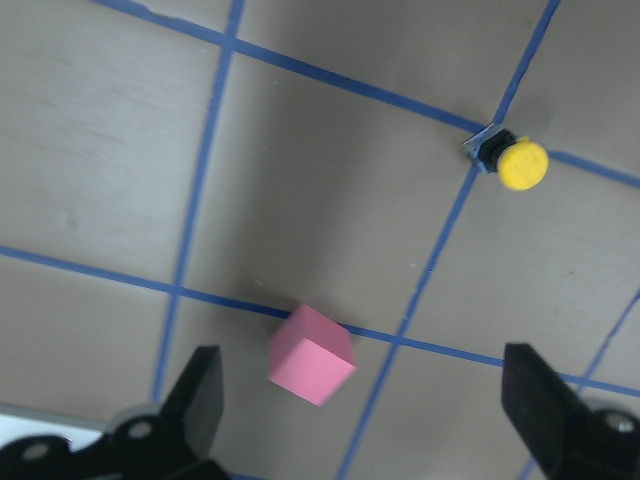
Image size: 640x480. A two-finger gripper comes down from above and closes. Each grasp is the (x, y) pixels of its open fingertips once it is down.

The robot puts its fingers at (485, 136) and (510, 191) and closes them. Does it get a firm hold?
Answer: Yes

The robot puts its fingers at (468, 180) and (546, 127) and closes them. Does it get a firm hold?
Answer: Yes

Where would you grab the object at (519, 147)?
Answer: [[487, 187], [532, 126]]

